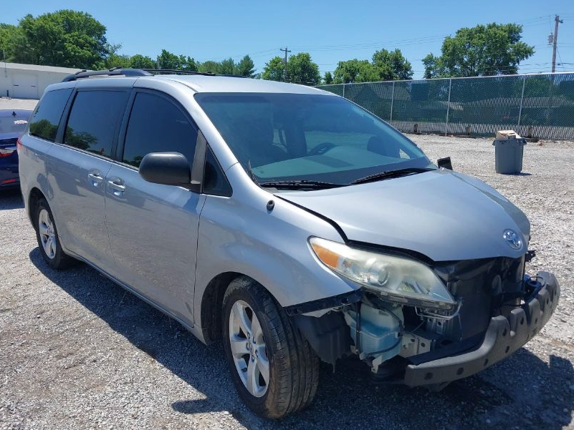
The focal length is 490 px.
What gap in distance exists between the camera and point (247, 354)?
2894 mm

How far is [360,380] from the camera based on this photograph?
319 centimetres

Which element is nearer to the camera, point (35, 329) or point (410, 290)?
point (410, 290)

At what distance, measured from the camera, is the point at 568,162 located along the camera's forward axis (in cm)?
1214

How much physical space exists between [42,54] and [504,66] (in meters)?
71.9

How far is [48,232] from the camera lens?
17.0ft

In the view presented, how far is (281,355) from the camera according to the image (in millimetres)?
2513

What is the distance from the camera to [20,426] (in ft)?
9.21

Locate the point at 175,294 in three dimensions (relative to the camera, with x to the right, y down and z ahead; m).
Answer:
(-0.76, 0.54, 3.29)

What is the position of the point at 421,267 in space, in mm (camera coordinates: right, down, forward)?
(640, 249, 2312)

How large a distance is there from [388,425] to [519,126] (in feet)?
58.6

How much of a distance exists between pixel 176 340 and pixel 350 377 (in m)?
1.39

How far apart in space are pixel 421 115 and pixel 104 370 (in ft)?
65.8

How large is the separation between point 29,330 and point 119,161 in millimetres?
1590

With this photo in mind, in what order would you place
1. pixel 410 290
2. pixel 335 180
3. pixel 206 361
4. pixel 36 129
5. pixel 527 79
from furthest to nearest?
pixel 527 79, pixel 36 129, pixel 206 361, pixel 335 180, pixel 410 290

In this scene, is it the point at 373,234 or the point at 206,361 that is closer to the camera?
the point at 373,234

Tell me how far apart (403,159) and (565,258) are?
284cm

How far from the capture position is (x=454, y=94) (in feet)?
65.5

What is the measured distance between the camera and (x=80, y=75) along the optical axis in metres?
5.07

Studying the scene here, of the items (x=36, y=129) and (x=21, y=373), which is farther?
(x=36, y=129)

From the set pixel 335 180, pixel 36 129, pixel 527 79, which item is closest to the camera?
pixel 335 180

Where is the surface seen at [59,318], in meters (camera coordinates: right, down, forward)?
(-1.96, 0.89, 4.17)

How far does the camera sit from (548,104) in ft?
56.8
